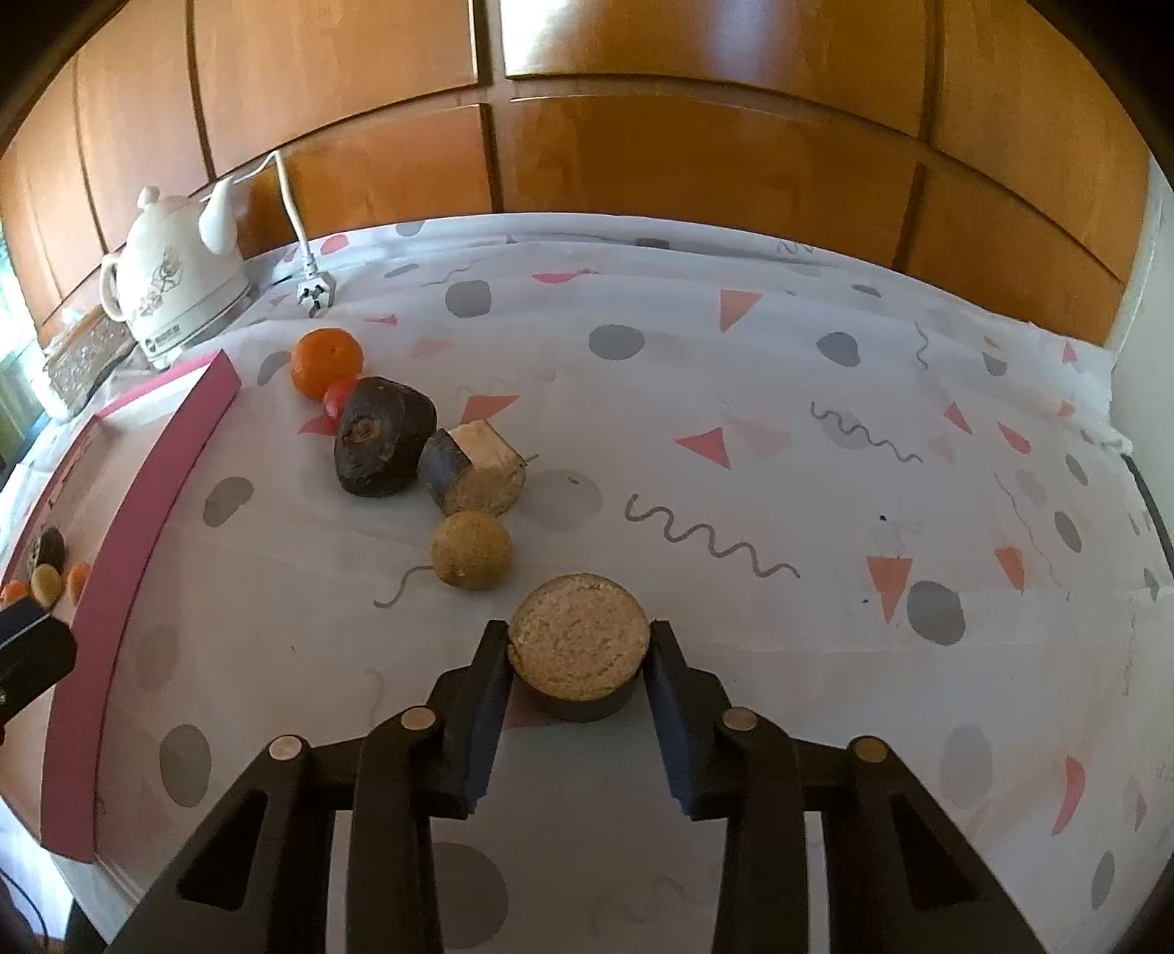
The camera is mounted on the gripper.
Prompt: Is the gripper opening of 0.041 m too narrow to fit around the small yellow-tan round fruit located at [470, 544]? Format: JSON
Response: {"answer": false}

Prompt: In camera-relative terms, what left/right, up/down and forward/back movement carries the small yellow-tan round fruit located at [470, 544] to the position of the dark fruit located at [389, 422]? Give it in meters. Positive means right and down and forward. Format: JSON
Response: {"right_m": -0.040, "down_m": -0.044, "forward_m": 0.028}

